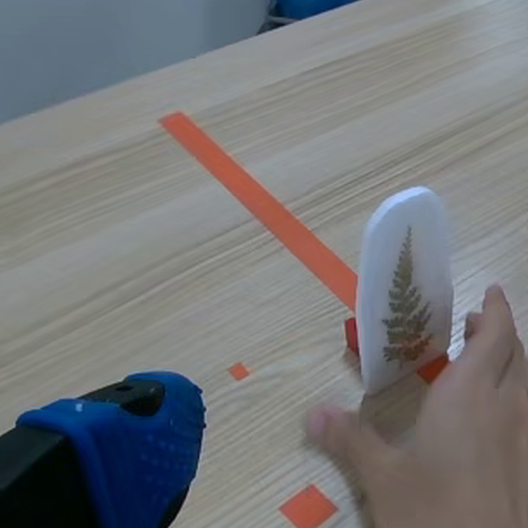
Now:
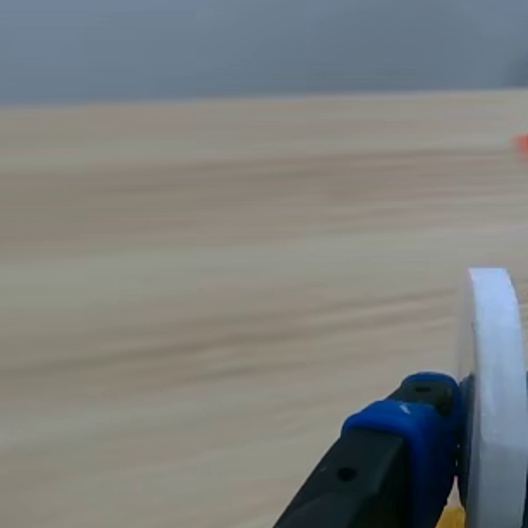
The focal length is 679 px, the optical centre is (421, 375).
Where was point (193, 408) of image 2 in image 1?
out of view
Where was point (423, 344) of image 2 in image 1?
[109, 332]
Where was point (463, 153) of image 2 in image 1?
[111, 154]
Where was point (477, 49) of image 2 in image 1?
[159, 7]
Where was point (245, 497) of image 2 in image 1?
out of view
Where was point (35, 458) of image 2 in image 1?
out of view
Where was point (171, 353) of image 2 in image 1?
out of view
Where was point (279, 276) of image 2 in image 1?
out of view
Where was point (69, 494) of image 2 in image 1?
out of view
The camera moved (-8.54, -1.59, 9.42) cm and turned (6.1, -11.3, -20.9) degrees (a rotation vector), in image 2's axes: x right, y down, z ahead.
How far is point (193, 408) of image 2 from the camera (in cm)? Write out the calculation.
Same point in image 1: out of view, so can't triangulate
Depth by eye ≈ 26.5 cm
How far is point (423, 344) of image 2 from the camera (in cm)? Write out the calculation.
Same point in image 1: (109, 332)
Lens distortion: small
Corrected for the turn = (109, 332) rotated by (-6.1, 11.3, 20.9) degrees = (279, 326)
Shift in x = 279 − 423 = -144 px
Pixels from centre = 279 − 421 = -142 px
Depth = (focal length × move right − pixels from centre × move ahead) / shift = (679 × (-8.54) − (-142) × 9.42) / (-144) = (-5798.66 − (-1337.64)) / (-144) = -4461.02 / (-144) = 31.0 cm
